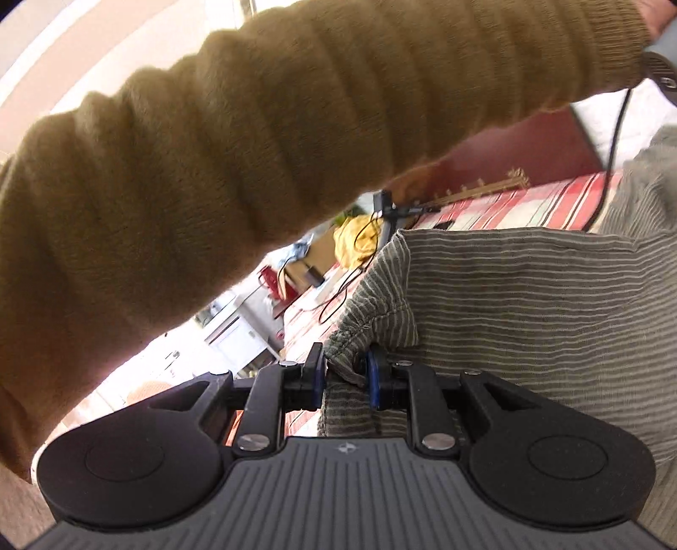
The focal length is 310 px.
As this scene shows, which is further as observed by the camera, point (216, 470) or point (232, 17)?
point (232, 17)

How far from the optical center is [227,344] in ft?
8.228

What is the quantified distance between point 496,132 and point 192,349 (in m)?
2.744

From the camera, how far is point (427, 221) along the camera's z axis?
2.930 ft

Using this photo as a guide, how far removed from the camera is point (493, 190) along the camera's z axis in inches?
24.97

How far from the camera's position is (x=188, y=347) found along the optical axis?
251.3 cm

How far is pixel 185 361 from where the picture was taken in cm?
249.7

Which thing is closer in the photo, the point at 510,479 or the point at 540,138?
the point at 510,479

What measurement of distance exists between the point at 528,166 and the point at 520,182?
2.11 inches

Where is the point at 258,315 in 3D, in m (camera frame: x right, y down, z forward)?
(-0.741, 0.335, 2.598)

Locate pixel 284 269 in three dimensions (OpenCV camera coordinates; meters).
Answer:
(-0.299, -0.031, 1.532)

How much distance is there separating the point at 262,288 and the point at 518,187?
89.68 inches

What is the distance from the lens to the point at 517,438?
0.173 feet

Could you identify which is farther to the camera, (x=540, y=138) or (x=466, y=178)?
(x=466, y=178)

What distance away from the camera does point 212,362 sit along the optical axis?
251.9cm

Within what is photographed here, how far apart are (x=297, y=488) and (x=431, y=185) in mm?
899

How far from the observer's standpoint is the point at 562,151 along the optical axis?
0.400 metres
